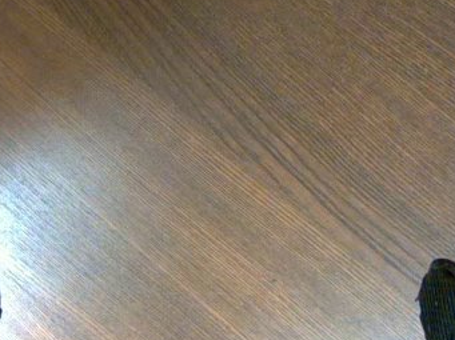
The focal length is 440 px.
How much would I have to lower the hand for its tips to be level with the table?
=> Approx. 0.184 m.
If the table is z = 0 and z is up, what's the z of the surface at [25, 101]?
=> Approx. 0.000 m.
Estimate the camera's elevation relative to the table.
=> Approx. 0.271 m.
